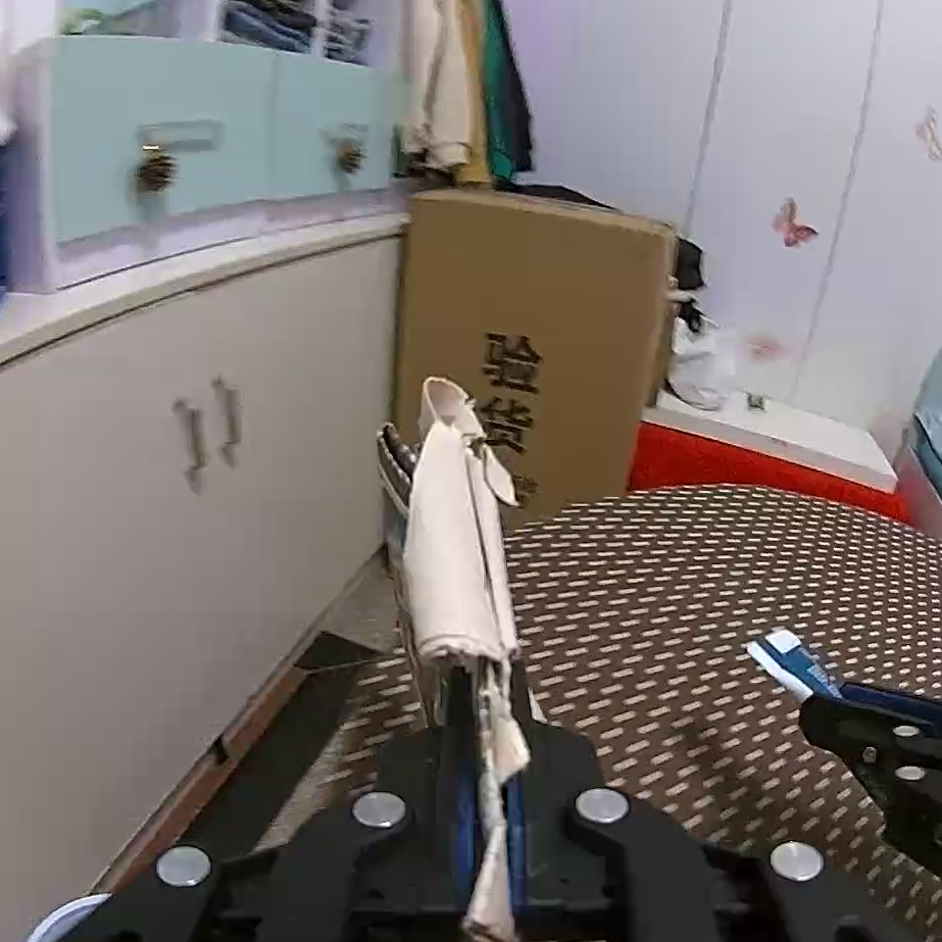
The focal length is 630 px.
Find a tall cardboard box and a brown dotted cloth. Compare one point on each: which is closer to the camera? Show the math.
Tall cardboard box: pixel (534, 302), depth: about 100.0 cm
Brown dotted cloth: pixel (641, 597), depth: about 32.4 cm
Compare the depths: 32.4 < 100.0
Answer: brown dotted cloth
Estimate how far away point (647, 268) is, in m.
0.92
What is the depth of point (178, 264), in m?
0.64
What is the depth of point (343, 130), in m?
0.88
